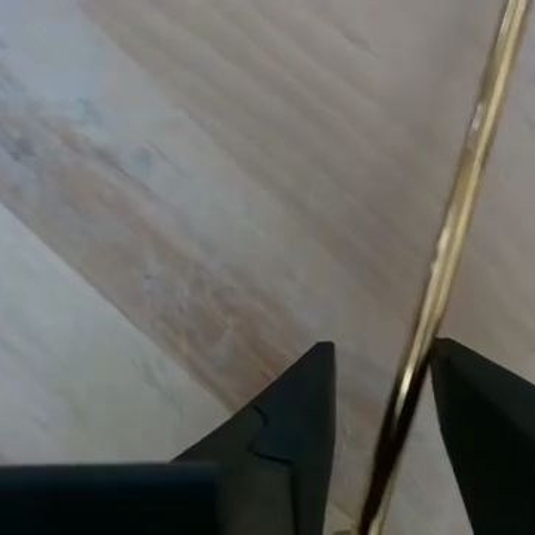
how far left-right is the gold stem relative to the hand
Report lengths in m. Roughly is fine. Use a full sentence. In the left-right direction, the gold stem is displaced from the claw by 0.01 m right.
